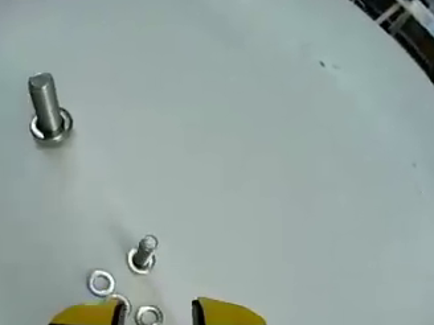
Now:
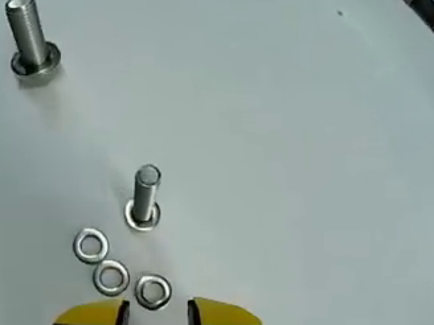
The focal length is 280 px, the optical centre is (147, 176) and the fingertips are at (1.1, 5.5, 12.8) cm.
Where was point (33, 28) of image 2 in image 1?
[51, 102]
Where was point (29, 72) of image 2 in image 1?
[46, 136]
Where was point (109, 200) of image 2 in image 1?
[115, 249]
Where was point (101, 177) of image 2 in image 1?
[108, 231]
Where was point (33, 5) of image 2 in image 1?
[52, 83]
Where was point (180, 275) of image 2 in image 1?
[173, 307]
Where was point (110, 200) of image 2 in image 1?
[116, 249]
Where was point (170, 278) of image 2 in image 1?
[164, 309]
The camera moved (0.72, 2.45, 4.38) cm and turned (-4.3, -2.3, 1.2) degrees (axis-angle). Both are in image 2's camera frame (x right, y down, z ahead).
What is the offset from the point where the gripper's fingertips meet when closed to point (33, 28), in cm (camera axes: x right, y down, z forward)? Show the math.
In image 1: (51, 102)
Lens distortion: too large to triangulate
Depth ≈ 14.6 cm
Right of the camera ≈ -7.1 cm
Down from the camera ≈ -9.3 cm
From the fingertips = (right, down, depth) − fingertips = (-7.1, -9.3, 14.6) − (1.1, 5.5, 12.8) = (-8.2, -14.8, 1.8) cm
Is that point where the fingertips would close? no
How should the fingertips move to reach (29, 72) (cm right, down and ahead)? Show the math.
In image 1: (46, 136)
Lens distortion: too large to triangulate
Depth ≈ 17.1 cm
Right of the camera ≈ -8.1 cm
Down from the camera ≈ -7.2 cm
From the fingertips = (right, down, depth) − fingertips = (-8.1, -7.2, 17.1) − (1.1, 5.5, 12.8) = (-9.2, -12.7, 4.3) cm
Is that point where the fingertips would close? no
